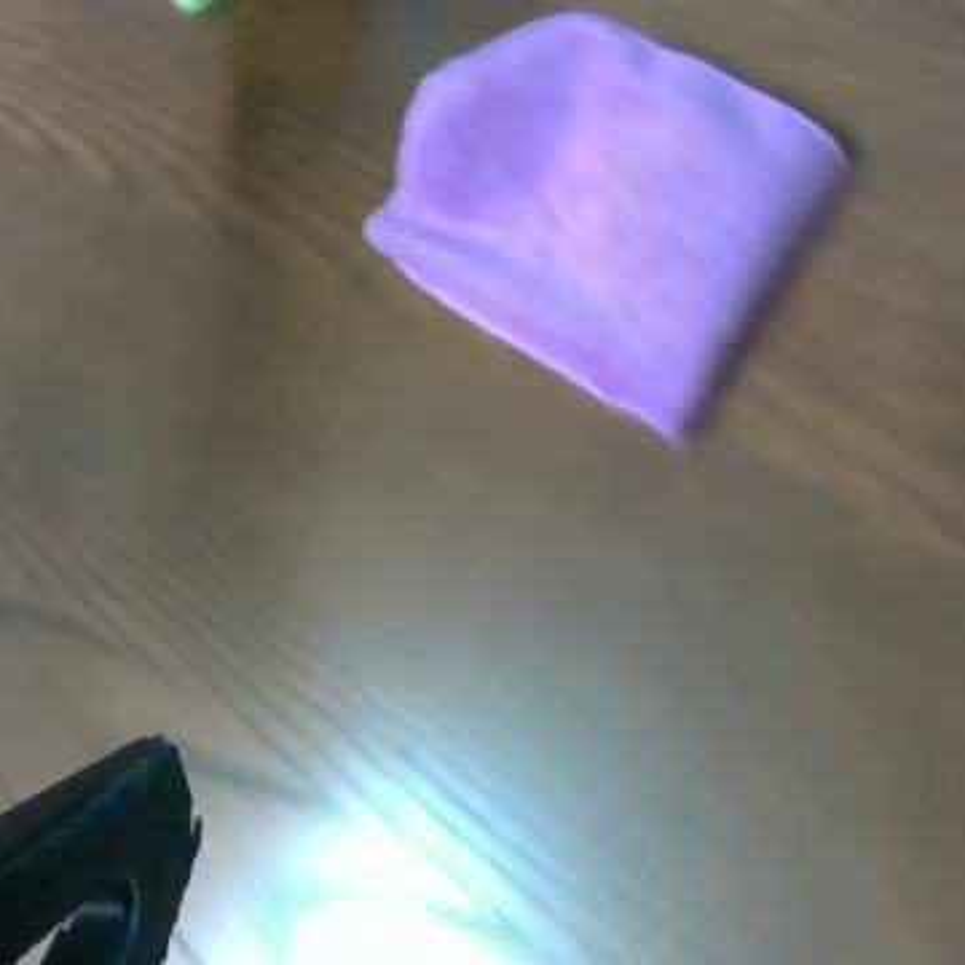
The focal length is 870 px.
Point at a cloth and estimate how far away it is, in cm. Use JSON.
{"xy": [617, 183], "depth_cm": 31.6}
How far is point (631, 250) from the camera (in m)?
0.314
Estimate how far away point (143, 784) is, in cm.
8.9
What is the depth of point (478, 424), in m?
0.347
